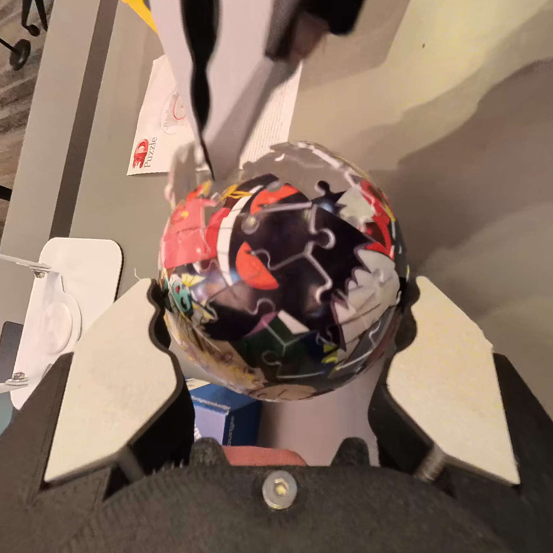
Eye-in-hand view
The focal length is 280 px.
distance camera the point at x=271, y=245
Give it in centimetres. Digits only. 9.7
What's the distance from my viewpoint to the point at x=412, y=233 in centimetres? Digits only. 19.8
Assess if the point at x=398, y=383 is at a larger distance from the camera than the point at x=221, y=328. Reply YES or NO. NO
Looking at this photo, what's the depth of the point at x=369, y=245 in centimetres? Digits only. 10.3
